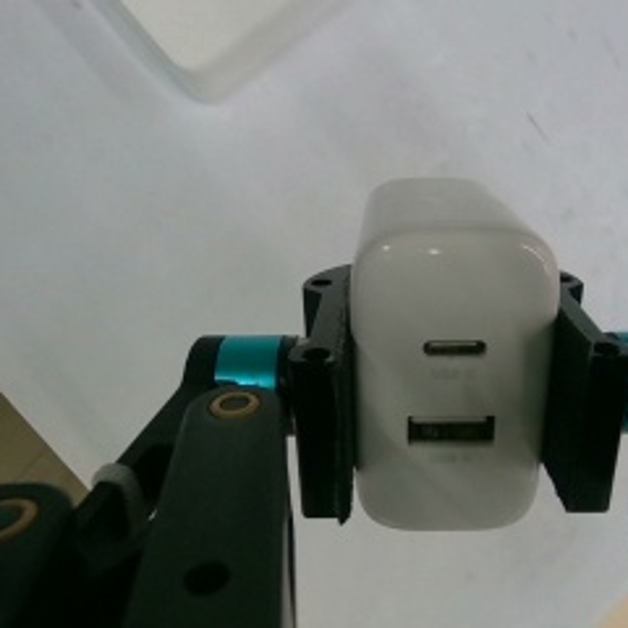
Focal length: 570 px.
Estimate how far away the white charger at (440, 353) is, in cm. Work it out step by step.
Physical size ~ 3.1 cm
Endpoints: (357, 353), (550, 353)
Apparent size = 550 - 357 = 193 px
Depth = focal length * physical size / apparent size = 570 * 3.1 / 193 = 9.2 cm
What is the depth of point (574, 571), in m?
0.242
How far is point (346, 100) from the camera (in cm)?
23.7
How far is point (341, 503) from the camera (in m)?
0.090
